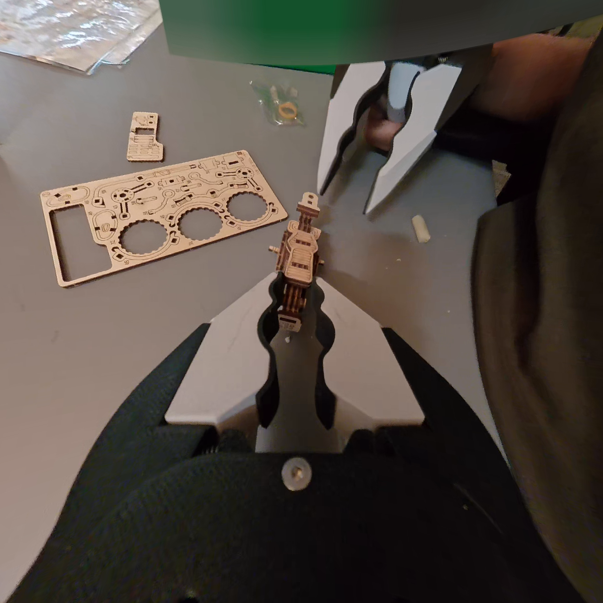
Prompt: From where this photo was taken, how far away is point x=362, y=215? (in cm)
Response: 23 cm.

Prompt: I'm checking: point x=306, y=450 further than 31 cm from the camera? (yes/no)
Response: No.

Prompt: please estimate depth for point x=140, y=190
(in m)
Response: 0.21 m.

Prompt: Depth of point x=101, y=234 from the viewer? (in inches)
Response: 7 in.

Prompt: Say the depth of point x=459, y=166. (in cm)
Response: 28 cm.

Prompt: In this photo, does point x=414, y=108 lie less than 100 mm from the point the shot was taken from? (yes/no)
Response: No.

